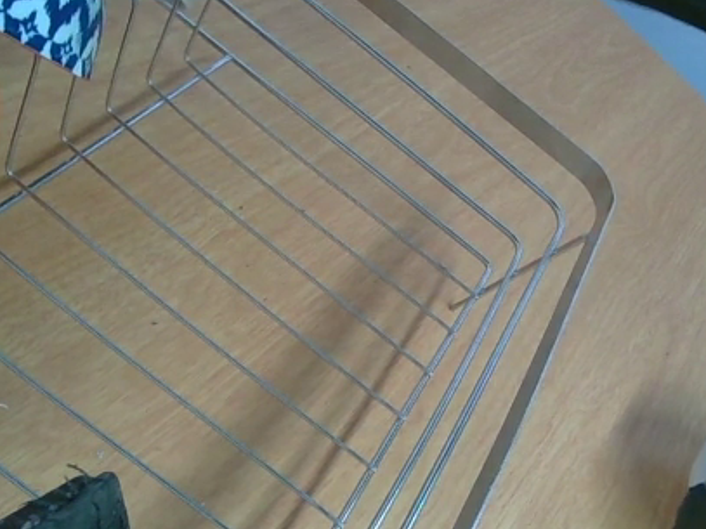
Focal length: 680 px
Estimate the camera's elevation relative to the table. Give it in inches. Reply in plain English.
It's 11.6 inches up.
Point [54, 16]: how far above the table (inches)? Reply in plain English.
It's 4.6 inches up.
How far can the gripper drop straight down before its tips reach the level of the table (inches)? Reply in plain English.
I'd estimate 8.1 inches.
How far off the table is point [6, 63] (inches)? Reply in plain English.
Its height is 0.0 inches.
